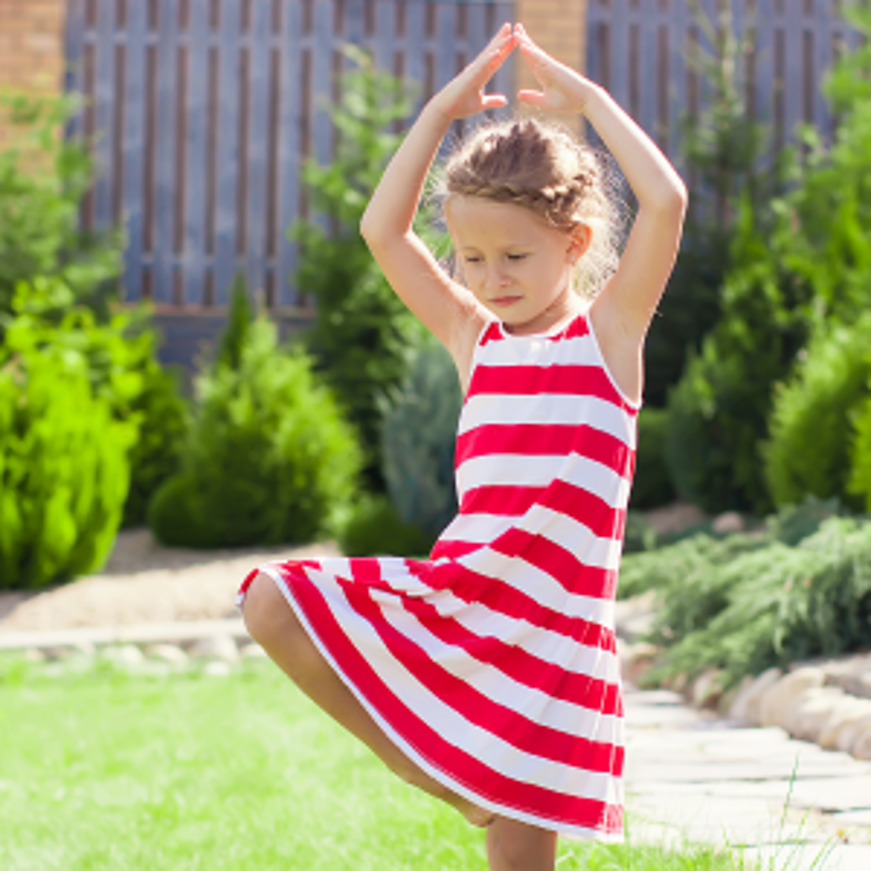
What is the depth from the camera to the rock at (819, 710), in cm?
413.7
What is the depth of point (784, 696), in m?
4.383
